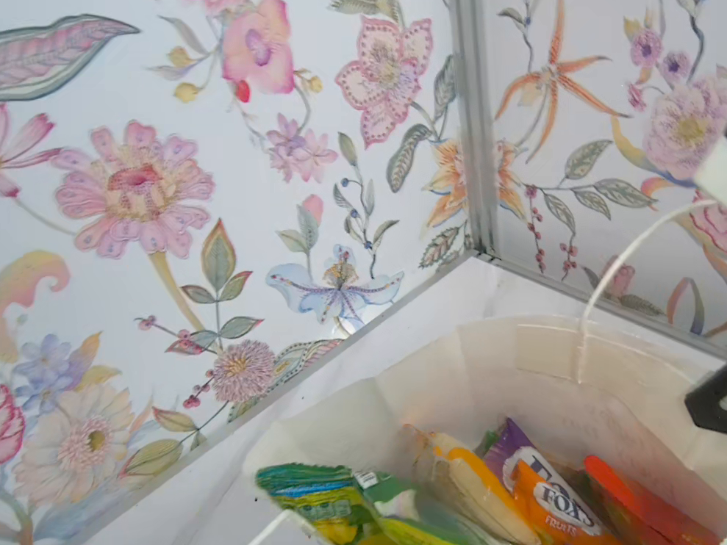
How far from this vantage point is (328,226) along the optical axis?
0.730m

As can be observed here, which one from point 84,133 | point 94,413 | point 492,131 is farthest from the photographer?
point 492,131

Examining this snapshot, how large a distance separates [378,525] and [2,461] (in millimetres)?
511

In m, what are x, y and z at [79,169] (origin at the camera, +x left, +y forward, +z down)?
(0.272, 0.534, -0.092)

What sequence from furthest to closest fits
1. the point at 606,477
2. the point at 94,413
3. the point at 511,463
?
the point at 94,413 > the point at 511,463 > the point at 606,477

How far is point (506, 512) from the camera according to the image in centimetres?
27.4

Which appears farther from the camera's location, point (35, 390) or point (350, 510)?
point (35, 390)

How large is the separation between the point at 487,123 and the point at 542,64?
5.26 inches

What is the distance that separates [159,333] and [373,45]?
1.431 ft

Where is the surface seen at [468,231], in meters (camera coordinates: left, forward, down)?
(-0.197, 0.899, -0.070)

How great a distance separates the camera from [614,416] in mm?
281

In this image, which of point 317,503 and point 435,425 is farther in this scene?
point 435,425

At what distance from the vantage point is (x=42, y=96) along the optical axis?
502 mm

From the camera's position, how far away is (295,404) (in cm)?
67.1

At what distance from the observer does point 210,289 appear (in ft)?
2.136

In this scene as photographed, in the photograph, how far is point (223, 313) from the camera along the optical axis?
0.670 meters

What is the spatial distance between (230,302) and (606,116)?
0.541 m

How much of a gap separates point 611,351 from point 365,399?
5.64 inches

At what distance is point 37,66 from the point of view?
0.494m

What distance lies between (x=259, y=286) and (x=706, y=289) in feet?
1.968

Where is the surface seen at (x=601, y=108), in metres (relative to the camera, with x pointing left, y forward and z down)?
(-0.315, 0.628, -0.201)

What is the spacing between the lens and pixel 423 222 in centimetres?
83.1

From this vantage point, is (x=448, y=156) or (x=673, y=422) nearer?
(x=673, y=422)
